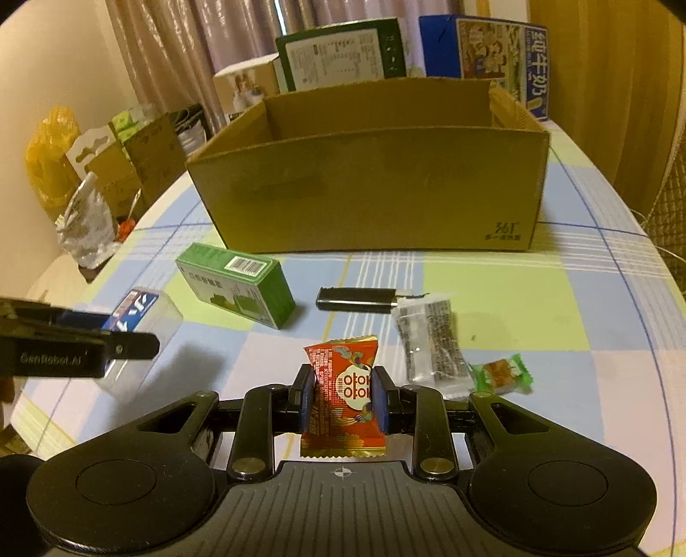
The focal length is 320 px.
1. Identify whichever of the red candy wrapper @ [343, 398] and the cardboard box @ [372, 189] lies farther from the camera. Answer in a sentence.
Comparing how far the red candy wrapper @ [343, 398] and the cardboard box @ [372, 189] are from the camera, the farther is the cardboard box.
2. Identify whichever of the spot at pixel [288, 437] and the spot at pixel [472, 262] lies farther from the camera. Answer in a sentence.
Comparing how far the spot at pixel [288, 437] and the spot at pixel [472, 262] are from the camera, the farther is the spot at pixel [472, 262].
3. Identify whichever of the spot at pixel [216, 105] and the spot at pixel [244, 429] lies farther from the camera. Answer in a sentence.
Comparing how far the spot at pixel [216, 105] and the spot at pixel [244, 429] are from the camera, the farther is the spot at pixel [216, 105].
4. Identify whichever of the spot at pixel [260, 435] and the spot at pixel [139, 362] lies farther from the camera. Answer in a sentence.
Comparing how far the spot at pixel [260, 435] and the spot at pixel [139, 362] are from the camera, the farther is the spot at pixel [139, 362].
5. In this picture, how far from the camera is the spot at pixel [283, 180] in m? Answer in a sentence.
The z-distance from the camera to the spot at pixel [283, 180] is 0.272 meters.
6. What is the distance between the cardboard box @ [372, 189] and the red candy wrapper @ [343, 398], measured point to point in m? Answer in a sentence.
Measured point to point, the cardboard box @ [372, 189] and the red candy wrapper @ [343, 398] are 0.192 meters apart.
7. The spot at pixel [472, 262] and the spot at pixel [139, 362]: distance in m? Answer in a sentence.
Between the spot at pixel [472, 262] and the spot at pixel [139, 362], the distance is 0.292 meters.
